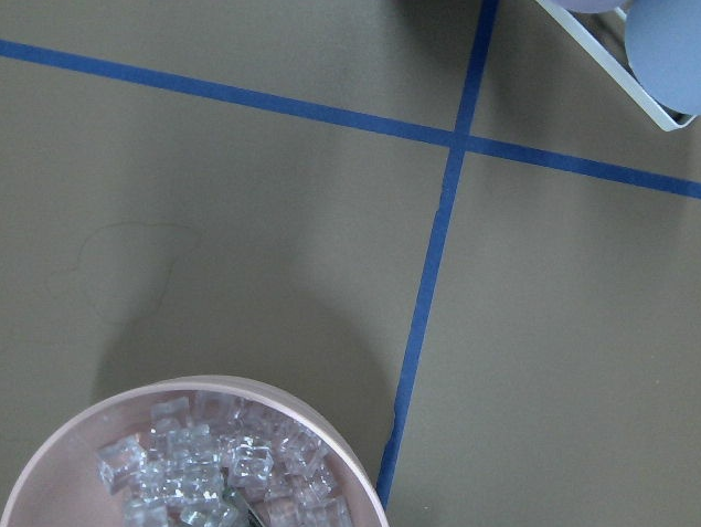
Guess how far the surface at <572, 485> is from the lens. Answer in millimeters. 347 mm
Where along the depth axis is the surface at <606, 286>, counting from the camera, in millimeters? 334 mm
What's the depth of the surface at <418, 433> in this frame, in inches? 13.6 in
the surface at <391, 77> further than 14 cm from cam yes
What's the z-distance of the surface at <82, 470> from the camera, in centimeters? 29.5 cm
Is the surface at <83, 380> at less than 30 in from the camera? yes
